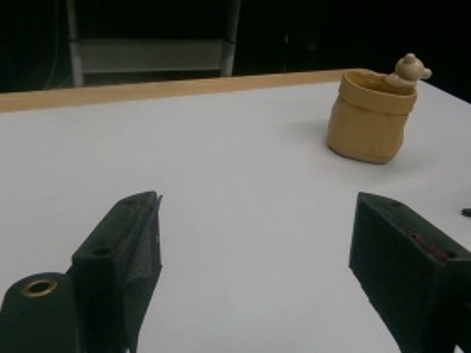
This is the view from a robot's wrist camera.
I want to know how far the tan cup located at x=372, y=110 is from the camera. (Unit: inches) 14.2in or so.
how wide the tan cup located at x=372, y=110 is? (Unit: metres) I'd estimate 0.072m.
